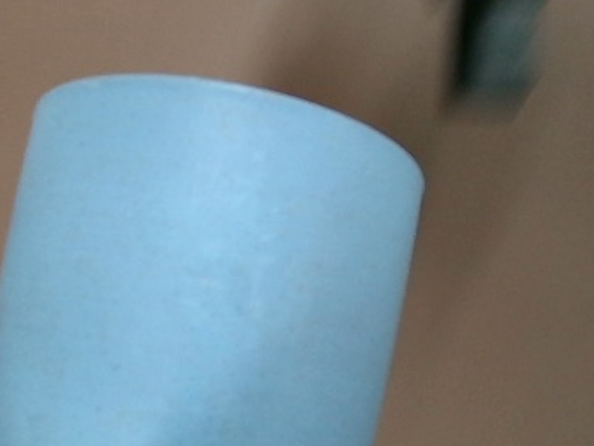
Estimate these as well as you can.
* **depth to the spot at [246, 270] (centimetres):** 10.3
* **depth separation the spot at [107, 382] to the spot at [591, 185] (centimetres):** 40.8
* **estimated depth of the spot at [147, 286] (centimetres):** 10.0
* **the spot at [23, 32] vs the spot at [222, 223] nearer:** spot at [222, 223]
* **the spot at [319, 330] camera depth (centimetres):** 10.9
